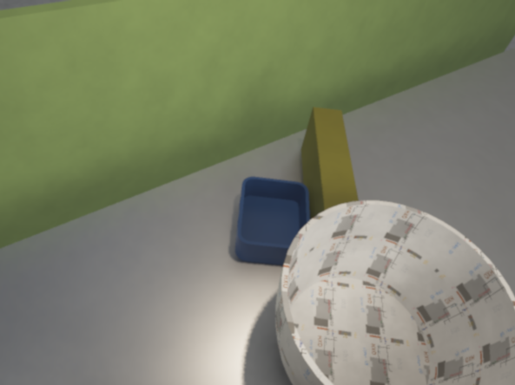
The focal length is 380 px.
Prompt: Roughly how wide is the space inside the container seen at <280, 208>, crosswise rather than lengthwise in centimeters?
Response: 8.2 cm

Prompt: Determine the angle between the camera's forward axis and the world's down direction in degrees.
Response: 41°

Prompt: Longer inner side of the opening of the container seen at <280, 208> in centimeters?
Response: 10.1 cm

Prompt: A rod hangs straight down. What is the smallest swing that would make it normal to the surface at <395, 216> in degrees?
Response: 88°

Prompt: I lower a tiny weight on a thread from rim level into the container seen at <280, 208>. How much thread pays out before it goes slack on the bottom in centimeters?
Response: 3.6 cm

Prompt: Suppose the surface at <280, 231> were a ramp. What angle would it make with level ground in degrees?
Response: 0°

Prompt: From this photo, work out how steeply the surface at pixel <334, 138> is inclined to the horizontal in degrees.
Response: 0°

